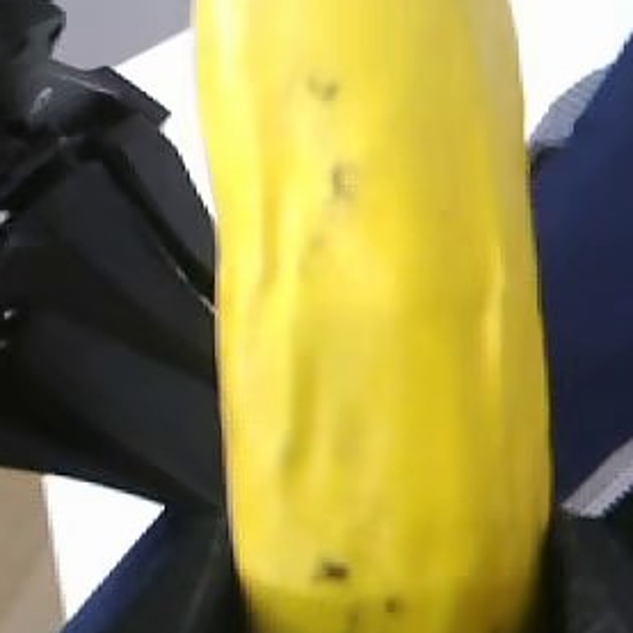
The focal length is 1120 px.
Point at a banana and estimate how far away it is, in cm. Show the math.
Pixel: (373, 371)
Endpoints: (219, 395), (546, 389)
Apparent span = sqrt((546 - 219)^2 + (395 - 389)^2) = 327 px
Real span ≈ 3.2 cm
Distance = focal length * real span / apparent span = 1120 * 3.2 / 327 = 11.0 cm
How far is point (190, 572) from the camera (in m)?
0.100
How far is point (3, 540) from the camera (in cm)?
152.3
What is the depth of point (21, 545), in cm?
150.7
